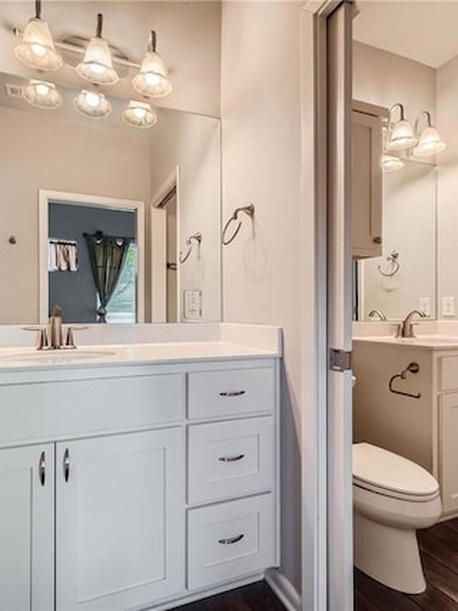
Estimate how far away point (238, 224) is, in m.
1.619
